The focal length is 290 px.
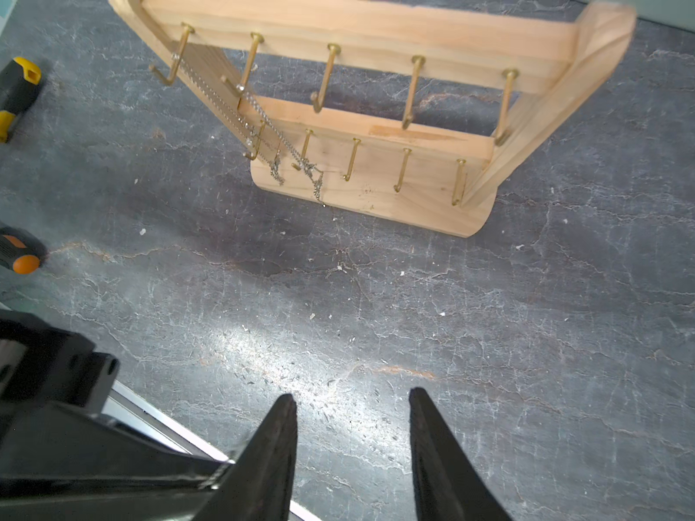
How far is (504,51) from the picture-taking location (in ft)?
0.39

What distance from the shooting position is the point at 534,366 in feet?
0.89

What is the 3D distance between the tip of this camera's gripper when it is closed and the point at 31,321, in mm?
132

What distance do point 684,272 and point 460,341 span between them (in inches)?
8.01

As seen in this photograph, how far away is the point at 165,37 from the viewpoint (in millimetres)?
158

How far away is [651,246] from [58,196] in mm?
651

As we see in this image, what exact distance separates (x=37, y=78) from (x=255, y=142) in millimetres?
372

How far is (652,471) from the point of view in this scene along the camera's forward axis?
251 millimetres

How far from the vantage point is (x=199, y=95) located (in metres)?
0.20

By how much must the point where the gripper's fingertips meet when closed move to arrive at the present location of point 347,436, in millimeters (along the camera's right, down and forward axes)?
(-2, 114, 195)

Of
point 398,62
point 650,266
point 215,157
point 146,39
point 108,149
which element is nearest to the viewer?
point 398,62

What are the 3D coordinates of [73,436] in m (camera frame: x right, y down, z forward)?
(-0.095, 0.057, 0.103)

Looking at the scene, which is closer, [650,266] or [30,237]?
[650,266]

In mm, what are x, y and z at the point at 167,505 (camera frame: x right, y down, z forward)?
(-67, 85, 111)

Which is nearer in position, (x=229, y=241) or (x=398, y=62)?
(x=398, y=62)

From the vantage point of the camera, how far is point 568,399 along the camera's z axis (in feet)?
0.87

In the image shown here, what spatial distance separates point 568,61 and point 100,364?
0.810ft

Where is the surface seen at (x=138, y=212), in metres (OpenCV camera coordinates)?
(-0.248, -0.053, 0.347)

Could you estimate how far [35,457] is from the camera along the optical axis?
97mm

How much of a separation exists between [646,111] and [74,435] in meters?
0.45

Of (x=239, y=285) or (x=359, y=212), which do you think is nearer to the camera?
(x=359, y=212)

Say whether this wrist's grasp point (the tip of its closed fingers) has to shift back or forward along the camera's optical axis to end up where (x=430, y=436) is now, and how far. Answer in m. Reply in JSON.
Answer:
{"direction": "back", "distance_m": 0.022}

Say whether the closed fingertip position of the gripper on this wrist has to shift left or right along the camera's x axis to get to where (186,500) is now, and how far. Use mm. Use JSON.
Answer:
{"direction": "left", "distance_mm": 63}

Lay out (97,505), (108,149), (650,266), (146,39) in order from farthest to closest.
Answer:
(108,149) > (650,266) > (146,39) > (97,505)

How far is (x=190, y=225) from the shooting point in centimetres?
33.5

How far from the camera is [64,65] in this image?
1.256 feet

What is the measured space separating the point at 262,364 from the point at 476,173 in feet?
0.87
